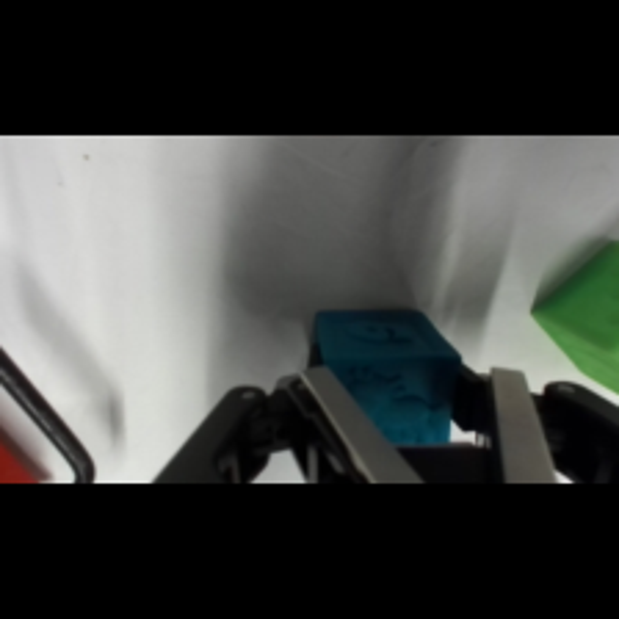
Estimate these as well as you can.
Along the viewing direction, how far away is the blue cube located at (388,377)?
13.1 centimeters
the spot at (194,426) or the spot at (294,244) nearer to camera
the spot at (294,244)
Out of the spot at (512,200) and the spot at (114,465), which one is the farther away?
the spot at (114,465)
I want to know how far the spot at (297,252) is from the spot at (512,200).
10.7 centimeters
